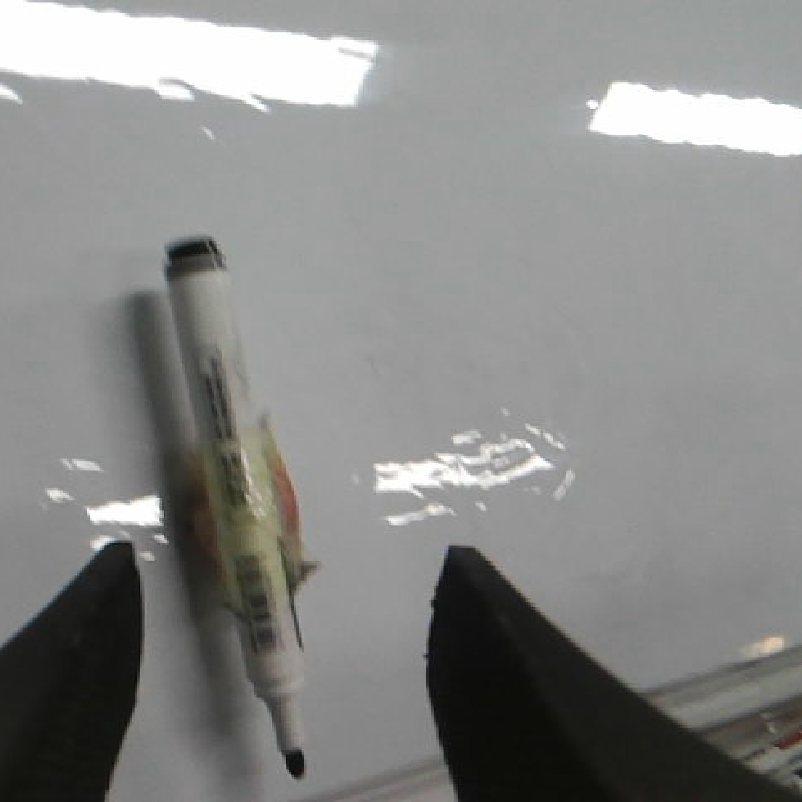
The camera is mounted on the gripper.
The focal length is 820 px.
Please report the left/right offset of the marker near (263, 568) from the gripper. [cm] Tell me briefly.
=> Best guess: 0.6 cm to the left.
Distance of the marker from the lens (cm)? Tell me briefly.
=> Approximately 20.1 cm.
